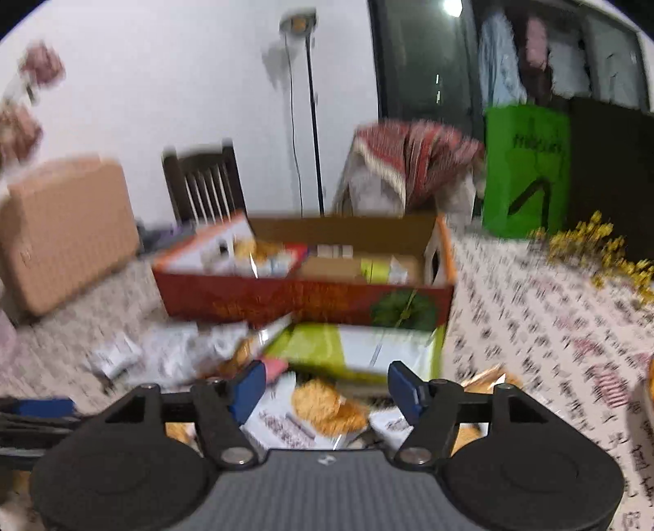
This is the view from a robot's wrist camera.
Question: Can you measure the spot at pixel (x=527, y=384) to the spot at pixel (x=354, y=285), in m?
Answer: 0.178 meters

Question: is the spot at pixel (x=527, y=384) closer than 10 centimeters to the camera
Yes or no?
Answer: No

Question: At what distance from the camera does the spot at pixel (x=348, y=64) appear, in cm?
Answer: 147.6 centimeters

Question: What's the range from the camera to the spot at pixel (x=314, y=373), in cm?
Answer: 24.4 centimeters

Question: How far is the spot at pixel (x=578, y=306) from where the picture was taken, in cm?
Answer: 30.3 centimeters

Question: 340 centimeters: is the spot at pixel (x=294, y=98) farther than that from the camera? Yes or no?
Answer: No

